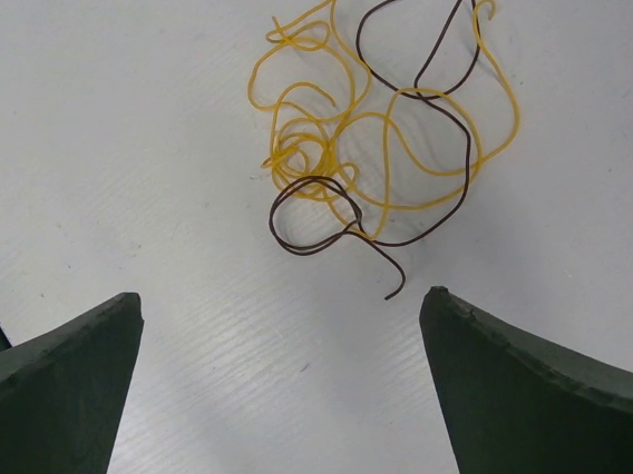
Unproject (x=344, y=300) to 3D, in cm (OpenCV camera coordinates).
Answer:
(1.5, 3.7, 28.6)

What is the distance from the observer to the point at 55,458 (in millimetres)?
88

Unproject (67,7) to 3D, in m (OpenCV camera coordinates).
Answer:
(-0.165, -0.152, 0.300)

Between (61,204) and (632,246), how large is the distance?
0.34 meters

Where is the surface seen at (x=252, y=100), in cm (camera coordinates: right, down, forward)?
(-4.0, -8.3, 28.5)

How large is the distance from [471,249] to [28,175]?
289 mm

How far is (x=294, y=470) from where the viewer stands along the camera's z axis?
29.3 cm

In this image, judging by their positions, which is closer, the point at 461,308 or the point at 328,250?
the point at 461,308

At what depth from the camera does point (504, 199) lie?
0.27 metres

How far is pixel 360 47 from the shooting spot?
0.915ft

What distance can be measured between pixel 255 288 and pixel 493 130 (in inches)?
6.48

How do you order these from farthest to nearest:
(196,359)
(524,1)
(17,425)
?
(196,359) → (524,1) → (17,425)

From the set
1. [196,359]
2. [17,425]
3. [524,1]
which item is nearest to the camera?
[17,425]

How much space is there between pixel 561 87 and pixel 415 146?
3.24 inches

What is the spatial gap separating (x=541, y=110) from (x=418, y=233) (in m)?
0.09

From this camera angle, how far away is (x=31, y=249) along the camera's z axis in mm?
311

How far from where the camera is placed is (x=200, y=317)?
297mm

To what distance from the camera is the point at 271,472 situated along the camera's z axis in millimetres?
296

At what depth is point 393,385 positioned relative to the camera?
28.4 centimetres

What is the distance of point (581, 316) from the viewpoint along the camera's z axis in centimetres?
27.1

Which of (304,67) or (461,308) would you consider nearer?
(461,308)

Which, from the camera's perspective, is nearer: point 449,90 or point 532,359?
point 532,359

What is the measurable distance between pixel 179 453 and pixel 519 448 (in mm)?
268
